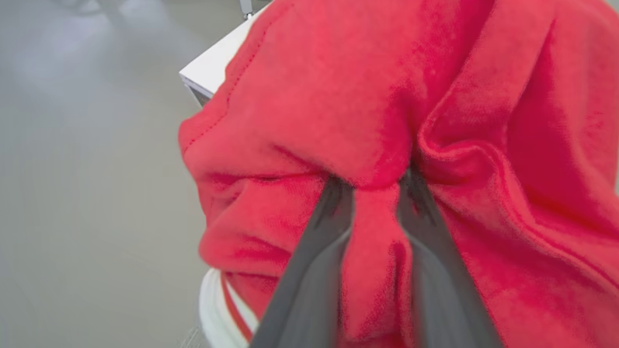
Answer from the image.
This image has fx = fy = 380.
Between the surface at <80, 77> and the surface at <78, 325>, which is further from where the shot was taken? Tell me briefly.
The surface at <80, 77>.
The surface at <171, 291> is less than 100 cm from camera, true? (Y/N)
Y.
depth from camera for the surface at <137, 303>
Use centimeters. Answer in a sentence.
It's about 68.8 cm away.
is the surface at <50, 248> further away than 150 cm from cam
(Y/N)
N.
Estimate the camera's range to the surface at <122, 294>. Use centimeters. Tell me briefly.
About 70.2 cm from the camera.
